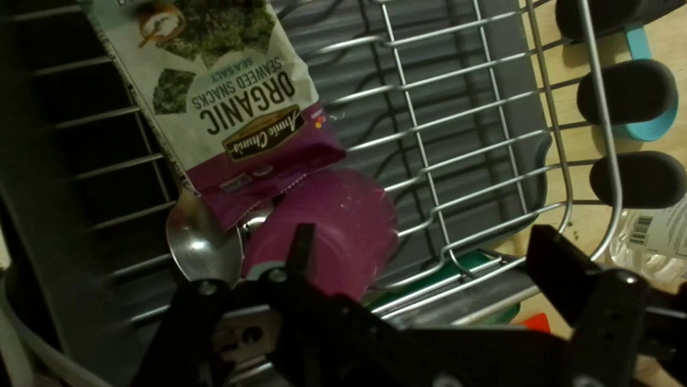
Input: Can you tell me whether the cup at pixel (344, 220) or the point at (493, 294) is closer to the camera? Answer in a sentence.
Output: Between the cup at pixel (344, 220) and the point at (493, 294), the lens is nearest to the cup at pixel (344, 220).
Input: What depth would a depth sensor at the camera report for the packet at pixel (235, 102)? Answer in a sentence.
Output: Seen from the camera, the packet at pixel (235, 102) lies at a depth of 0.210 meters.
Input: Give me the range from the camera to the point at (205, 262). Answer in a sentence.
Output: The camera sees the point at (205, 262) at a depth of 0.239 meters.
Input: How far off is the cup at pixel (344, 220) from the point at (159, 92)? Answer in a sentence.
Output: The 3D distance between the point at (159, 92) and the cup at pixel (344, 220) comes to 0.116 meters.
